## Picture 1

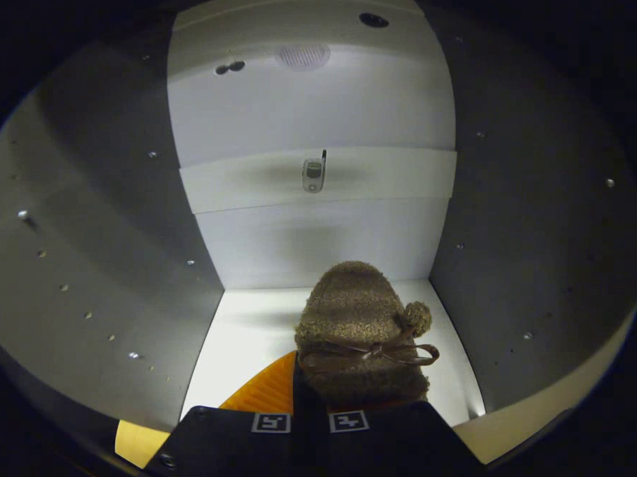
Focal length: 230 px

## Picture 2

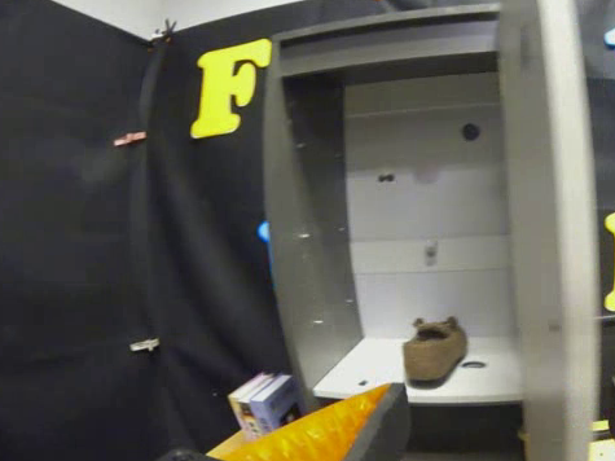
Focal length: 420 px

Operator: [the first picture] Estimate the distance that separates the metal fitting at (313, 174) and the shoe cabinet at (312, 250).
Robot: distance from the metal fitting at (313, 174) to the shoe cabinet at (312, 250) is roughly 0.120 m
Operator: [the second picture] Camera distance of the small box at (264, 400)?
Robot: The picture puts the small box at (264, 400) at a depth of 0.790 m.
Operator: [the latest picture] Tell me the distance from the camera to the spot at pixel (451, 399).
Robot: The estimated depth of the spot at pixel (451, 399) from the camera is 0.548 m.
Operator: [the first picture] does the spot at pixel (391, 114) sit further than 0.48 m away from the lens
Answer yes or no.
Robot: no
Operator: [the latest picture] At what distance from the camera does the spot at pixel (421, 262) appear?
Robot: The spot at pixel (421, 262) is at a depth of 0.812 m.
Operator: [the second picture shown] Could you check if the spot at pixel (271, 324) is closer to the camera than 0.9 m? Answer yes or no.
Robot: no
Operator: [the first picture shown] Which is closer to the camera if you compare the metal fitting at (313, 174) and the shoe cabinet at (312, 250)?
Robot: Out of the metal fitting at (313, 174) and the shoe cabinet at (312, 250), closest to the camera is the metal fitting.
